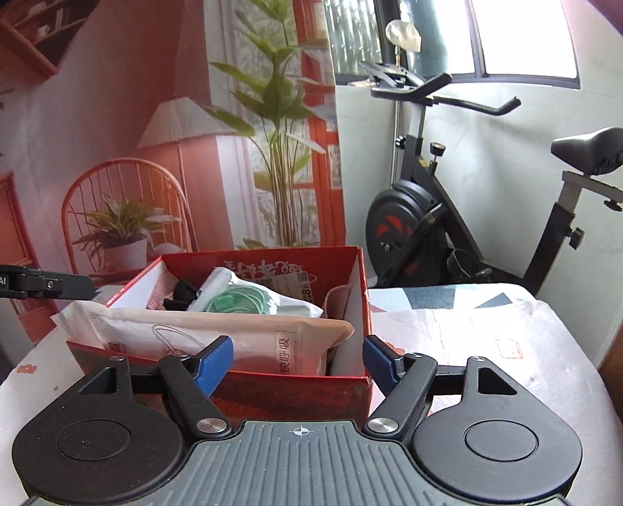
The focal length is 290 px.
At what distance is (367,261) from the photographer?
4.699 feet

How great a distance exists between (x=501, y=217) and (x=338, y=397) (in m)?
1.069

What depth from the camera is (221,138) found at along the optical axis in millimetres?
745

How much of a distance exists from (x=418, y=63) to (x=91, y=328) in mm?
1703

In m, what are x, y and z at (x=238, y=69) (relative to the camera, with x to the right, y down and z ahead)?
(-0.169, -0.578, 0.674)

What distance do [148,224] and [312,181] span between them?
0.519 metres

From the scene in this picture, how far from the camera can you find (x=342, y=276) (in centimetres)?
39.3

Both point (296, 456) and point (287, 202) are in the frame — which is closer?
point (296, 456)

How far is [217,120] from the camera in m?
0.718

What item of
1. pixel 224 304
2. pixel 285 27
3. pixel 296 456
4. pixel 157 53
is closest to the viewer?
pixel 296 456

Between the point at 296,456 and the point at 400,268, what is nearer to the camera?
the point at 296,456

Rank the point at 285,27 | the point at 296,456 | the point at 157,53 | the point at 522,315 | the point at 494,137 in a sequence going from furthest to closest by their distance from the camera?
the point at 494,137, the point at 285,27, the point at 157,53, the point at 522,315, the point at 296,456

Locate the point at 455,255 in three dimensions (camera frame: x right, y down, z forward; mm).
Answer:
(400, -41, 661)

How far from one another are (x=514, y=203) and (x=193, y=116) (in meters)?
1.099

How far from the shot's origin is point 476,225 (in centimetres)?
103.1

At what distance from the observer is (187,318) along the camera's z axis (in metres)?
0.218

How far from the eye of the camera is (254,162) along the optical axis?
0.807m

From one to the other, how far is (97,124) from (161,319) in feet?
2.381

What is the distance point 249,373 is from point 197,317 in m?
0.063

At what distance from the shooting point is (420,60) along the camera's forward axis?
1.124 m

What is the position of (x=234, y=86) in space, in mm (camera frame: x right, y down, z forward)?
(-179, -527, 692)

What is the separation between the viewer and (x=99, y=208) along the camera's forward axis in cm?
68.5

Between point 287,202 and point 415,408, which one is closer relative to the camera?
point 415,408
